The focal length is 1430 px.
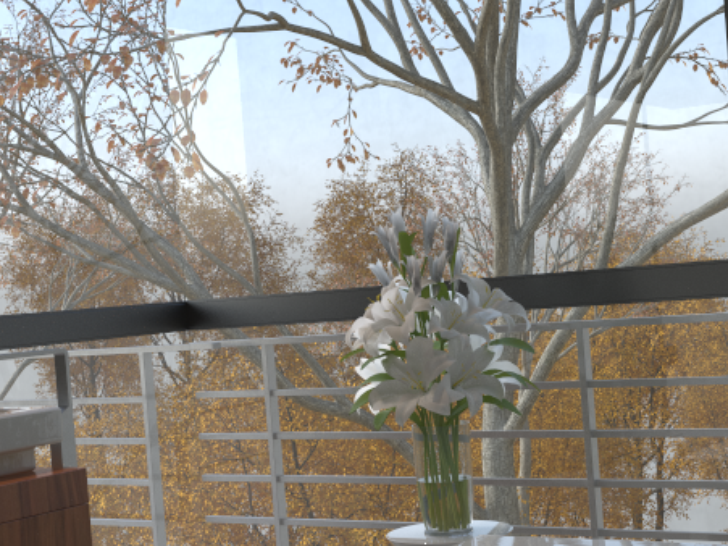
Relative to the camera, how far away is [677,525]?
530 cm

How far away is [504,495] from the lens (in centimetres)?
1629

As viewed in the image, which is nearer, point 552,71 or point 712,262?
point 712,262

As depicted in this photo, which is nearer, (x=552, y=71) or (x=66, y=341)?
(x=66, y=341)

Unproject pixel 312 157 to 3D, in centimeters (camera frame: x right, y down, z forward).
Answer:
(-24, -53, 665)

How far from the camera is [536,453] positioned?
193 feet

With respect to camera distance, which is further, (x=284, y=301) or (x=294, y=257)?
(x=294, y=257)

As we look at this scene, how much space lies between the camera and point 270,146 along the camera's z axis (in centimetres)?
692

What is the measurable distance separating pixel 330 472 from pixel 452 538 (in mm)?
39101

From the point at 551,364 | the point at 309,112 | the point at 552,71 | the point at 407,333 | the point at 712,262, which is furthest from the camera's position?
the point at 551,364

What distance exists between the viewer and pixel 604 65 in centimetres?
576

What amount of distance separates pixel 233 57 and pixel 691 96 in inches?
96.8

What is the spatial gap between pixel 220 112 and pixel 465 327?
393 centimetres

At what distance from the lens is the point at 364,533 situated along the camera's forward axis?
1397 inches

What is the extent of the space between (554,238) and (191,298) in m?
11.9

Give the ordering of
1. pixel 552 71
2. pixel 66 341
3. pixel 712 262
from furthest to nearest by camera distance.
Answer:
pixel 552 71 > pixel 66 341 > pixel 712 262

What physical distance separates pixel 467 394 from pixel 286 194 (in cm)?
362

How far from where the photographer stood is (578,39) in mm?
17382

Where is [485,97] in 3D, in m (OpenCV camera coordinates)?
(1.31, -1.89, 15.53)

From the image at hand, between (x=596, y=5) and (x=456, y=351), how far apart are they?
1459 centimetres

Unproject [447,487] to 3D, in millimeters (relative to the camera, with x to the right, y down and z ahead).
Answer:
(198, 507, 3385)

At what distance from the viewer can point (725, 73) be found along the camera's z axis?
5378 mm

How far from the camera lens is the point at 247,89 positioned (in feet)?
22.8
